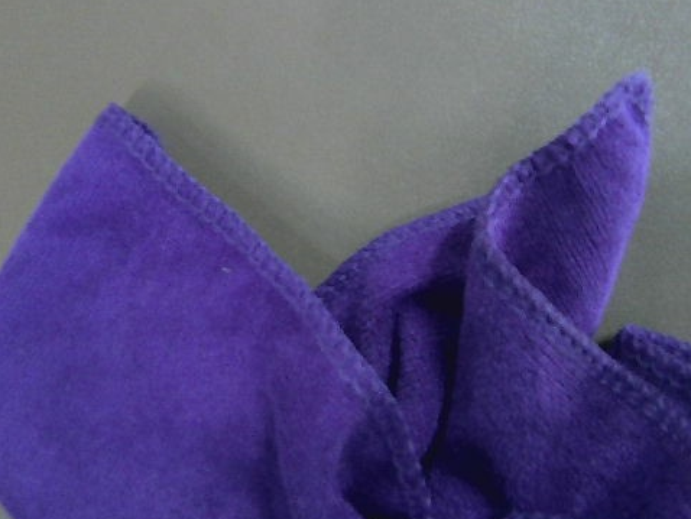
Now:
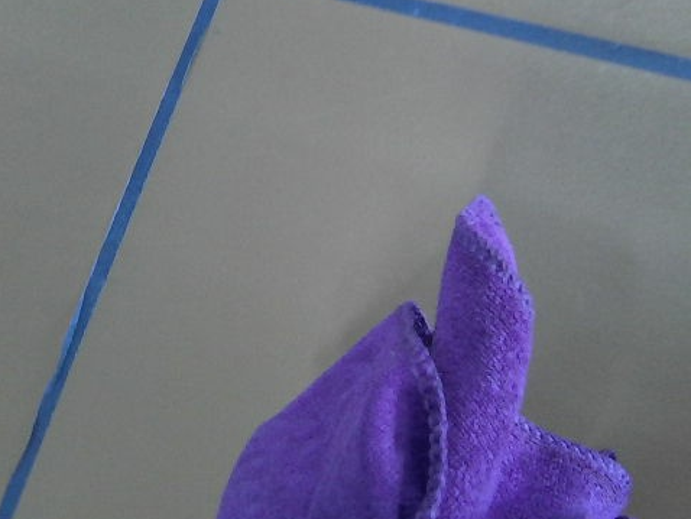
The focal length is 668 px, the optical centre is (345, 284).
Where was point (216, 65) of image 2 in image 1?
out of view
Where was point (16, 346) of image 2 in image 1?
out of view
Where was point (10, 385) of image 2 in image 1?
out of view
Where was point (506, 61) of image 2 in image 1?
out of view
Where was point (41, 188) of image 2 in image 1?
out of view
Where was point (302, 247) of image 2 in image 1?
out of view
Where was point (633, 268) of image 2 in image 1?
out of view
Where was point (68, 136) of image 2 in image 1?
out of view
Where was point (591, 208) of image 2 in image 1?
out of view
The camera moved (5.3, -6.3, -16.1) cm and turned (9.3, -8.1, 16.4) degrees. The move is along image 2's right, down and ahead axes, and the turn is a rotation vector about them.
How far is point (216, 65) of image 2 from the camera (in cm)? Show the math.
Match in image 1: out of view, so can't triangulate
Estimated depth ≈ 35.9 cm
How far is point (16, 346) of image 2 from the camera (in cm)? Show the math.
Match in image 1: out of view, so can't triangulate
Estimated depth ≈ 36.3 cm
